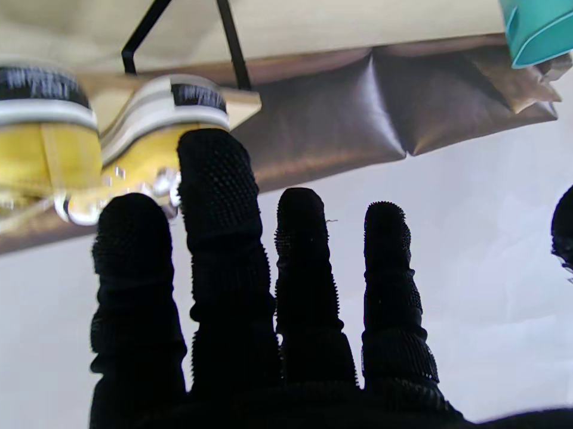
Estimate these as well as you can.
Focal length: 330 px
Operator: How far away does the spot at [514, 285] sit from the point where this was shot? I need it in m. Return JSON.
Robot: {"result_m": 0.544}
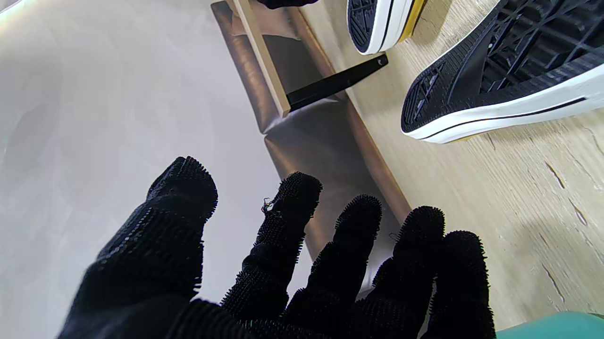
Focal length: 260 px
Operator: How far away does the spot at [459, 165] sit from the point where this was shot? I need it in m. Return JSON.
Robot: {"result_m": 0.288}
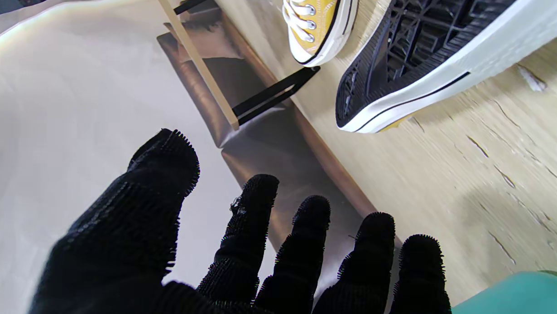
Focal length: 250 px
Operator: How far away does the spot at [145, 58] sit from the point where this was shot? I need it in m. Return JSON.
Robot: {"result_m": 0.662}
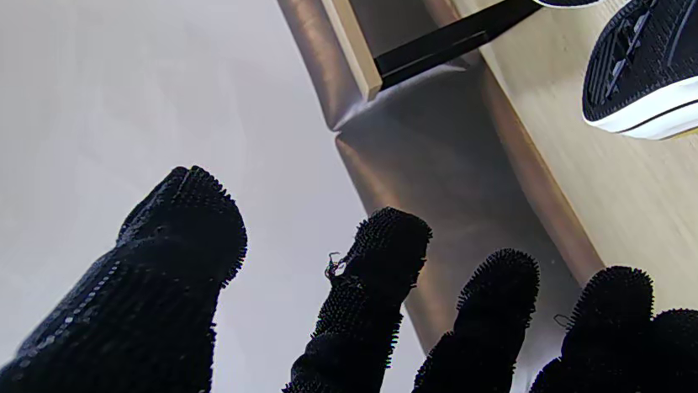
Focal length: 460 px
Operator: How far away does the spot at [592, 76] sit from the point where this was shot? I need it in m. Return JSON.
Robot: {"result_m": 0.227}
